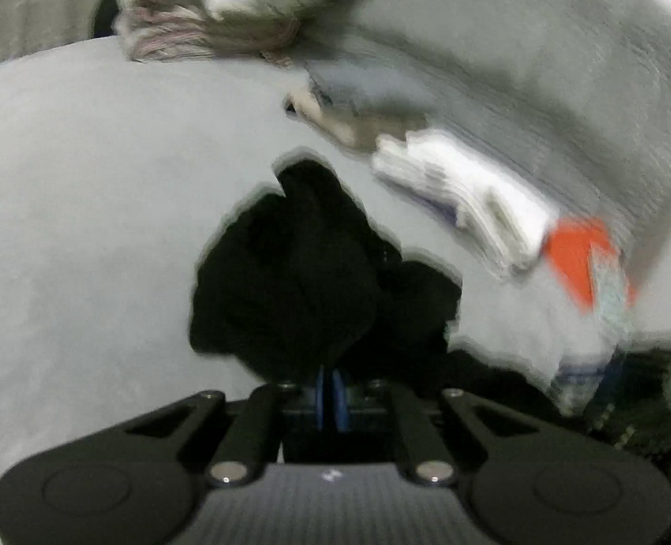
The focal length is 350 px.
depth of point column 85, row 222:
29 centimetres.
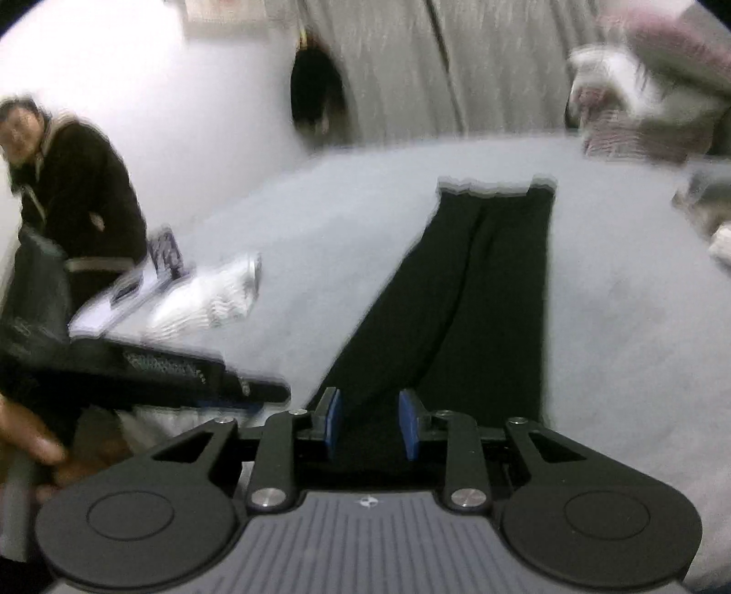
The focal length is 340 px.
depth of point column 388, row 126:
250 centimetres.
